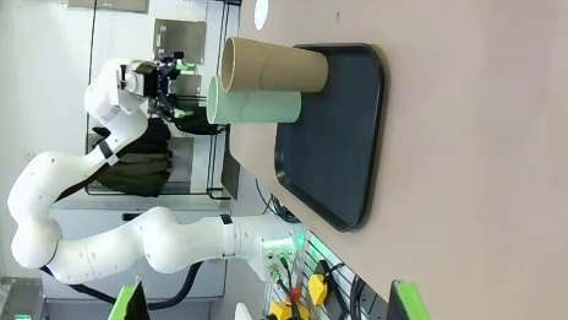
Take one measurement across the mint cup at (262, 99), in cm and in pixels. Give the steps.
True size ≈ 16.9 cm
Endpoints: (207, 99), (300, 99)
Apparent size = 300 - 207 = 93 px
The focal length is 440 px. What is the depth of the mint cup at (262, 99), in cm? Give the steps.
Depth = focal length · true size / apparent size = 440 · 16.9 / 93 = 80.0 cm
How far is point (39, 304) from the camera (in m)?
4.374
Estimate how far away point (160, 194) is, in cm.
454.4
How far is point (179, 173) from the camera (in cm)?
465.0
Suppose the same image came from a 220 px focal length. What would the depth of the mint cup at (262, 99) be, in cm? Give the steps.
Depth = focal length · true size / apparent size = 220 · 16.9 / 93 = 40.0 cm
